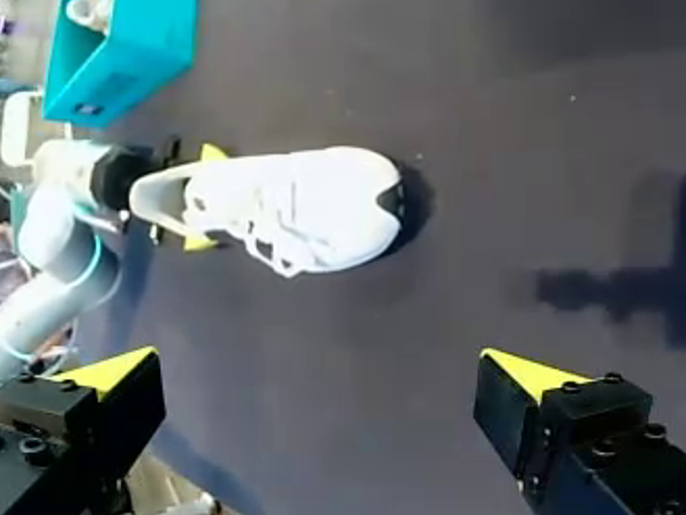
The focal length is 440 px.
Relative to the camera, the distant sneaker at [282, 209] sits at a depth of 13.6 inches.
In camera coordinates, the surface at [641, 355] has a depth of 9.9 inches.
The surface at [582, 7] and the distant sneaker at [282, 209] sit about 11.3 inches from each other.
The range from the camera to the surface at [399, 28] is 13.8 inches.
